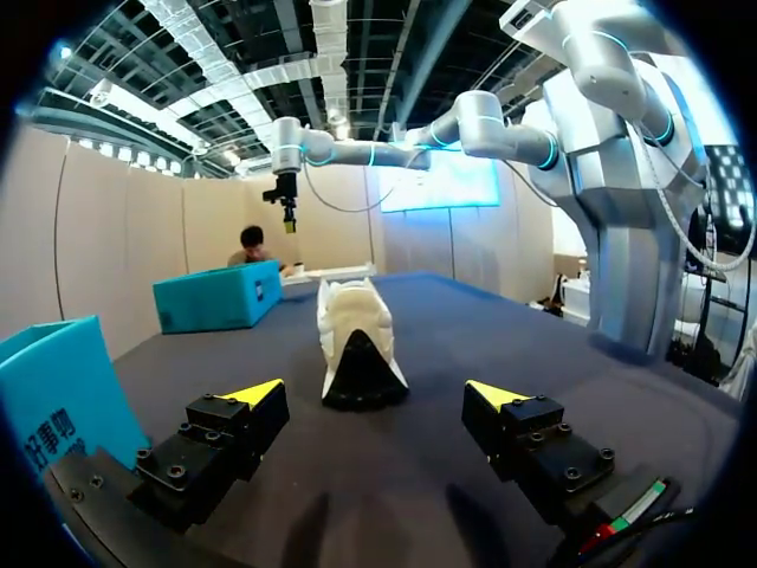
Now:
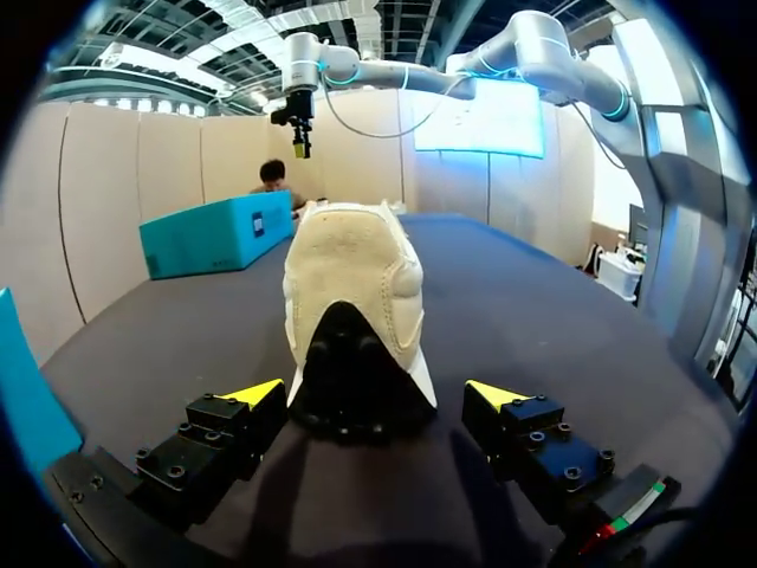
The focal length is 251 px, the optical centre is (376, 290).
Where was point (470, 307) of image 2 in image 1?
[427, 338]
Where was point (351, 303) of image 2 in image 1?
[362, 329]
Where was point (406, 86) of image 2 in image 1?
[372, 163]
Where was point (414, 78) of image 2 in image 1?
[379, 155]
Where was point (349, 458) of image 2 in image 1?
[363, 414]
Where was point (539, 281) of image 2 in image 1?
[483, 315]
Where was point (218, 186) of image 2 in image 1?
[200, 250]
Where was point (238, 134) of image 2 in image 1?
[217, 198]
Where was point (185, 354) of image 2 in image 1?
[231, 382]
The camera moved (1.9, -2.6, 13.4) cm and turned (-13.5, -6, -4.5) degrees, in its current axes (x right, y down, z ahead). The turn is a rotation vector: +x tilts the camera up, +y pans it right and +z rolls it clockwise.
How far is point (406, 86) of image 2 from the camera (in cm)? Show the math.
Same point in image 1: (372, 163)
Lens distortion: too large to triangulate
Estimated depth ≈ 57.9 cm
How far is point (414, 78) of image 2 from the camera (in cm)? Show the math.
Same point in image 1: (379, 155)
Lens distortion: too large to triangulate
Estimated depth ≈ 54.8 cm
